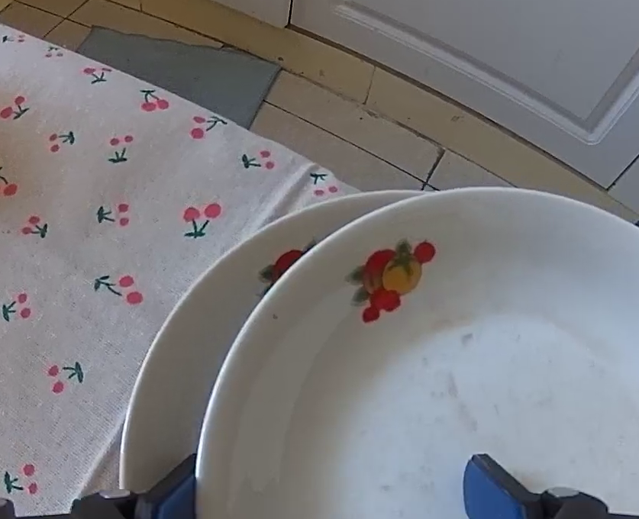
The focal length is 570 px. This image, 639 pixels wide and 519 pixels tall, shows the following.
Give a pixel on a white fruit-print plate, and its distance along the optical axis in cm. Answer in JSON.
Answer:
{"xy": [503, 368], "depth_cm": 16.6}

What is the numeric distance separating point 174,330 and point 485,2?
2.314ft

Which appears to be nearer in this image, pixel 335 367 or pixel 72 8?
pixel 335 367

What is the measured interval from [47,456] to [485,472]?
0.137 m

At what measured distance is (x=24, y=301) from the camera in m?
0.189

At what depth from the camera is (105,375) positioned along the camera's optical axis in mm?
181

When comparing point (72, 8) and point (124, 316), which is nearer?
point (124, 316)

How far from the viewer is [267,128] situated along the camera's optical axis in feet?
3.029

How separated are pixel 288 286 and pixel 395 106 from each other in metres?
0.840

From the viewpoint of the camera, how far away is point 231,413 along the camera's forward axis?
13.5cm

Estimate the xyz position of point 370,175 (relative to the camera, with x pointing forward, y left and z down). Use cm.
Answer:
(90.8, -8.1, -13.6)

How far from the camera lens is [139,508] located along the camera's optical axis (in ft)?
0.333

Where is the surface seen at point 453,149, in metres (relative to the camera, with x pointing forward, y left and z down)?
(0.941, -0.224, -0.190)

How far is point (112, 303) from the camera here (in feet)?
0.633

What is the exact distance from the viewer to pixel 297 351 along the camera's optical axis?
15.1cm

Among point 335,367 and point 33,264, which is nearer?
point 335,367

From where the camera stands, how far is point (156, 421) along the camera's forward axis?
14.0 centimetres

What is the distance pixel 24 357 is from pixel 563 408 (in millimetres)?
182
